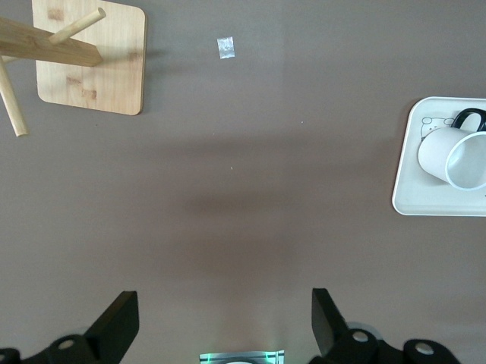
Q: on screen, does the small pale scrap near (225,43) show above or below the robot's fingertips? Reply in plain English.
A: The small pale scrap near (225,43) appears above the robot's fingertips in the picture.
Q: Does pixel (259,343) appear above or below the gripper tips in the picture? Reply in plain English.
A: In the picture, pixel (259,343) is below the gripper tips.
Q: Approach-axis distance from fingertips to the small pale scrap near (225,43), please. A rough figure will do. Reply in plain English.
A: The approach-axis offset between the TCP and the small pale scrap near (225,43) is 13 in.
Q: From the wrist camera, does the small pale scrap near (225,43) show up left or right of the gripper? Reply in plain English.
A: Relative to my fingers, the small pale scrap near (225,43) is on my left.
